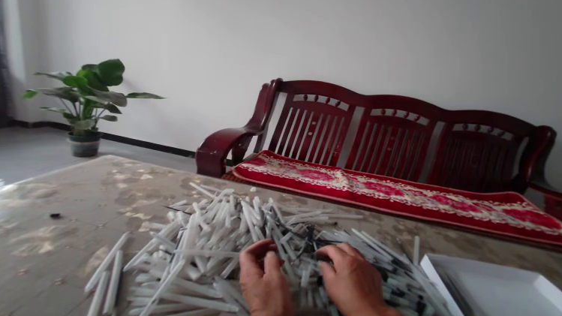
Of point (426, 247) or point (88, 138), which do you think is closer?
point (426, 247)

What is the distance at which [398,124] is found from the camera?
1.368m

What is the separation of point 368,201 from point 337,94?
84.3 centimetres

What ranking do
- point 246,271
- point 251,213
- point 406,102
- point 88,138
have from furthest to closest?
1. point 88,138
2. point 406,102
3. point 251,213
4. point 246,271

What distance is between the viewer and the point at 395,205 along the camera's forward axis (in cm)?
99.3

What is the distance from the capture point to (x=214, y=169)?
102.6 centimetres

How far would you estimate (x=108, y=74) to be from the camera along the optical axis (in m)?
1.513

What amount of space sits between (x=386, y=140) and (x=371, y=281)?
1.213 meters

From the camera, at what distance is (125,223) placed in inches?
21.10

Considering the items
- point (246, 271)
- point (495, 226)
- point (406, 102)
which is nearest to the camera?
point (246, 271)

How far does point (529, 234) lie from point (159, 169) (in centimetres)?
143.0

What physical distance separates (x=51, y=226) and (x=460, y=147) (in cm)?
174.3

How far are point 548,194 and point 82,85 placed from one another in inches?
107.05

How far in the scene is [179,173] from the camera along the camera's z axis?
0.768m

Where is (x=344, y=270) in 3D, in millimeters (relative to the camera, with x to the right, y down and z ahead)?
(93, 212, 366)

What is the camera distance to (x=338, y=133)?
4.688ft

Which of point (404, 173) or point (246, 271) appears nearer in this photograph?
point (246, 271)

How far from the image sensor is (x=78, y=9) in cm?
134.0

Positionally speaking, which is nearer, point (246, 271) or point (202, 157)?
point (246, 271)

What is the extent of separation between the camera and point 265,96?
55.69 inches

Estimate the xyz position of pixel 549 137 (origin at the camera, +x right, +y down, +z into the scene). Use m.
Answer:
(1.524, -0.146, 1.180)

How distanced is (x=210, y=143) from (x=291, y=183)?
399 millimetres

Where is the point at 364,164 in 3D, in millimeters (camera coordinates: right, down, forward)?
(523, 50, 1442)
